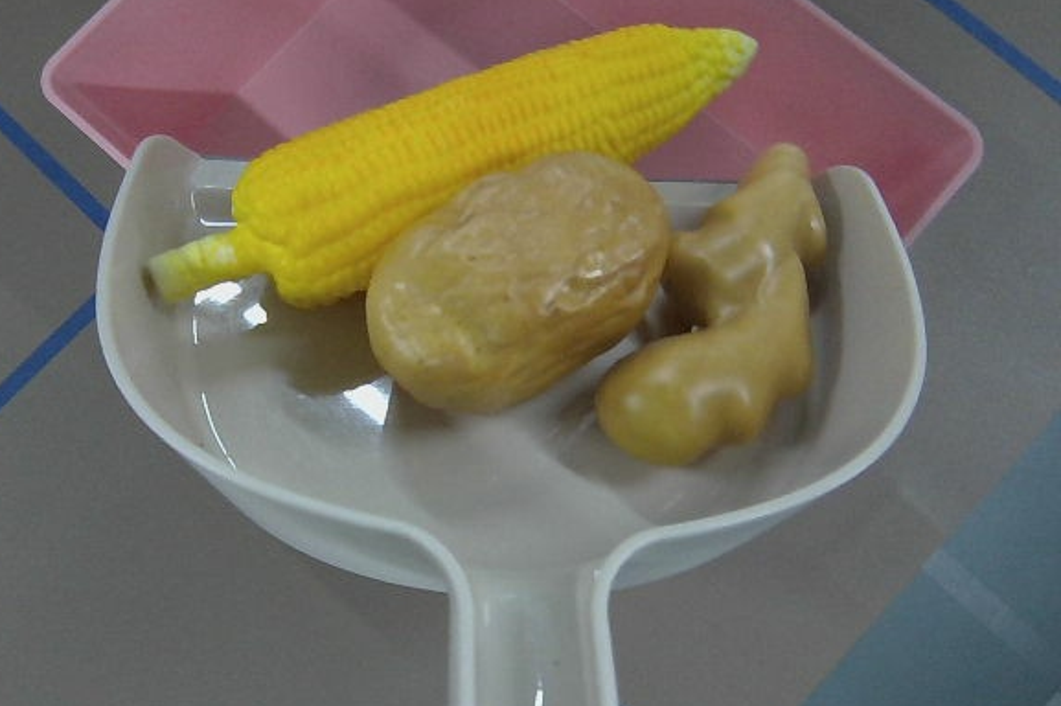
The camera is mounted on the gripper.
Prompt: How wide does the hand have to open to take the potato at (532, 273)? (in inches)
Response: ~2.2 in

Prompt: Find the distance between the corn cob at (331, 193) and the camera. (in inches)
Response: ~9.0 in

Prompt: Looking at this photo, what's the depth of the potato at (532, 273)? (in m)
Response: ~0.215 m

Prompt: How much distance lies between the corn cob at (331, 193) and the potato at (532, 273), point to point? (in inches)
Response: ~2.3 in

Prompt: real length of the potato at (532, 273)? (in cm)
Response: ~8.6 cm

